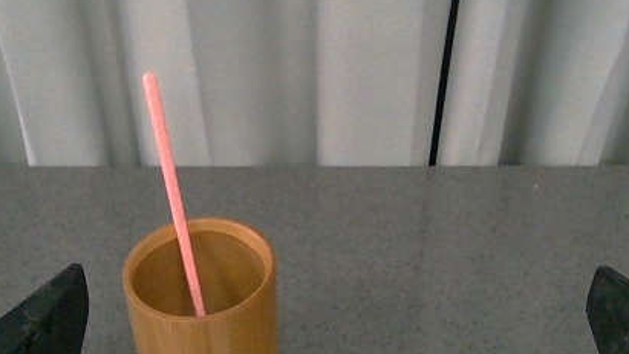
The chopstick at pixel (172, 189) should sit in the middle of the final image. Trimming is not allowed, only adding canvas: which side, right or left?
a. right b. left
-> b
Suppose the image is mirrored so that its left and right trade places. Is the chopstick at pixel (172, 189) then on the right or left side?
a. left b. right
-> b
